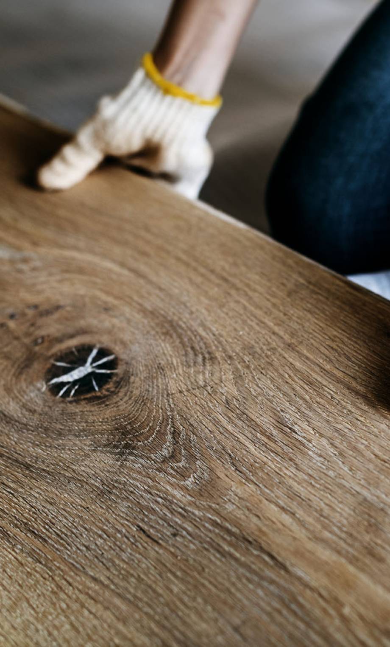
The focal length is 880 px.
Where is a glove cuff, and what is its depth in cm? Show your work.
Location: (173, 87)
Edges: (142, 65), (218, 107)
Apparent size = sqrt((218 - 142)**2 + (107 - 65)**2) = 87 px
Real size ~ 7.7 cm
Depth = focal length * real size / apparent size = 880 * 7.7 / 87 = 77.9 cm
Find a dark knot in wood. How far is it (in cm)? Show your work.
Location: (81, 371)
Edges: (46, 384), (116, 358)
Apparent size = sqrt((116 - 46)**2 + (384 - 358)**2) = 75 px
Real size ~ 5.2 cm
Depth = focal length * real size / apparent size = 880 * 5.2 / 75 = 61.0 cm
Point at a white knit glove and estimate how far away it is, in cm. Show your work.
Location: (142, 135)
Edges: (39, 170), (216, 113)
Apparent size = sqrt((216 - 39)**2 + (170 - 113)**2) = 186 px
Real size ~ 16.5 cm
Depth = focal length * real size / apparent size = 880 * 16.5 / 186 = 78.1 cm
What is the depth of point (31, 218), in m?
0.709
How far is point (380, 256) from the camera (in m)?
0.853
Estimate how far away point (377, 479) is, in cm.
54.8
